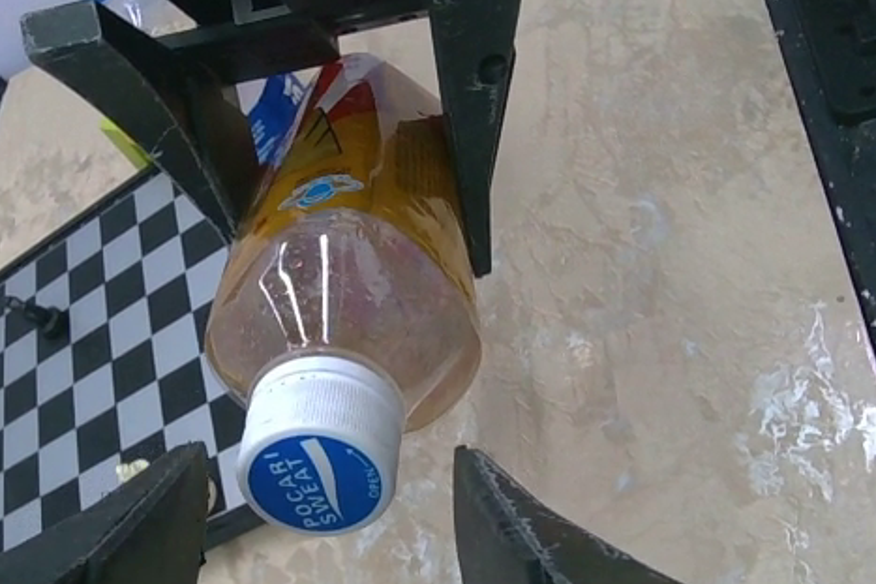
Does the width of the white cap @ (x=325, y=425) fall short of 1.7 cm?
[1] Yes
[2] No
[2]
Toward which side of the frame must the black-and-silver chessboard @ (x=75, y=406) be moved to get to the blue label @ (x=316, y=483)? Pick left or right.
[1] right
[2] left
[1]
Which horizontal direction in the frame leads the black-and-silver chessboard @ (x=75, y=406) to the white cap @ (x=325, y=425)?
[1] left
[2] right
[2]
To get the blue label over to the black-and-silver chessboard @ (x=75, y=406), would it have to move closer to the camera or farther from the camera?
[1] farther
[2] closer
[1]
Hey, quick question: would the blue label be narrow enough for the gripper if the fingers open to 4 cm?
[1] Yes
[2] No
[1]
If the robot picked up the white cap @ (x=325, y=425) and set it down at the black-and-silver chessboard @ (x=75, y=406), would the object move farther from the camera or closer to the camera?
[1] farther
[2] closer
[1]
